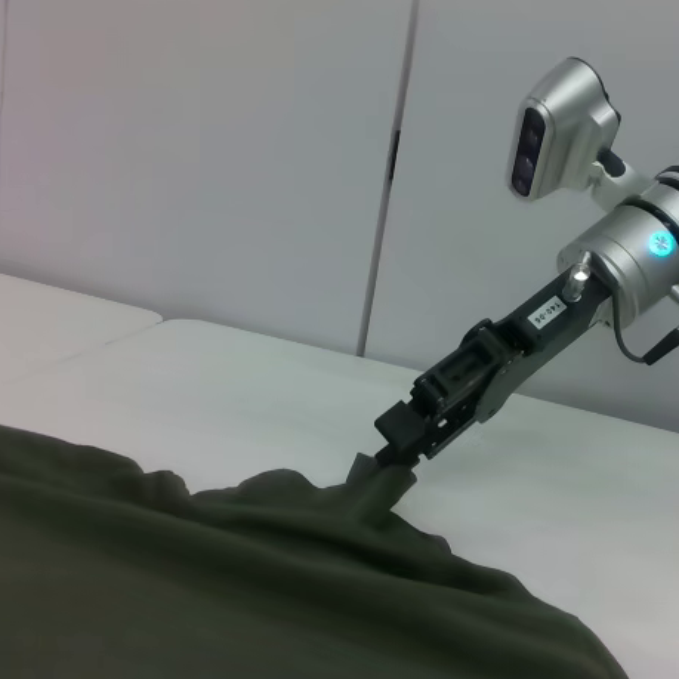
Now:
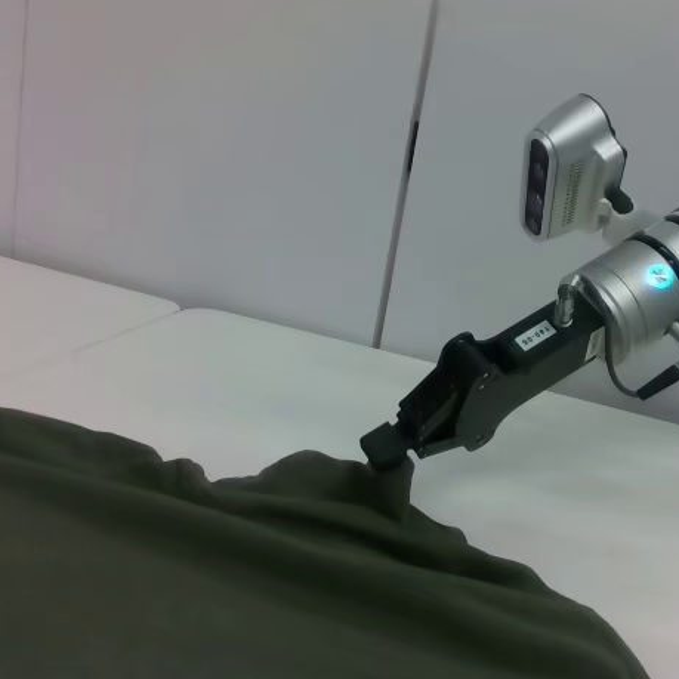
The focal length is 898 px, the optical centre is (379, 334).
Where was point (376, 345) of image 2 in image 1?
[360, 353]
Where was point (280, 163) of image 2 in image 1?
[262, 172]
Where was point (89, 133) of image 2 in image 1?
[70, 144]
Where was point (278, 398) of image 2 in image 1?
[262, 408]
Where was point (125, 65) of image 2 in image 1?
[105, 76]
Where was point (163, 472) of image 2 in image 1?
[144, 485]
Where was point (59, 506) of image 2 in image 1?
[39, 522]
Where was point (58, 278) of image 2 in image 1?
[40, 290]
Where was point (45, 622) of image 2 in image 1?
[23, 639]
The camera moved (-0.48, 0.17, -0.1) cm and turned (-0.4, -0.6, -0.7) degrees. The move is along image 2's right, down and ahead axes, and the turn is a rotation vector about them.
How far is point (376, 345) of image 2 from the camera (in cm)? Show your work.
Match in image 1: (360, 353)
Lens distortion: small
With the camera's turn undone = (360, 353) rotated by (0.4, 0.6, 0.7) degrees = (369, 347)
Shift in x = 369 - 376 = -7 px, too small to triangulate
Depth by eye ≈ 82.5 cm
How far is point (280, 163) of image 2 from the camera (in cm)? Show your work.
Match in image 1: (262, 172)
Lens distortion: small
With the camera's turn undone = (262, 172) rotated by (0.4, 0.6, 0.7) degrees = (273, 164)
Shift in x = 273 - 280 = -7 px, too small to triangulate
Depth by eye ≈ 80.5 cm
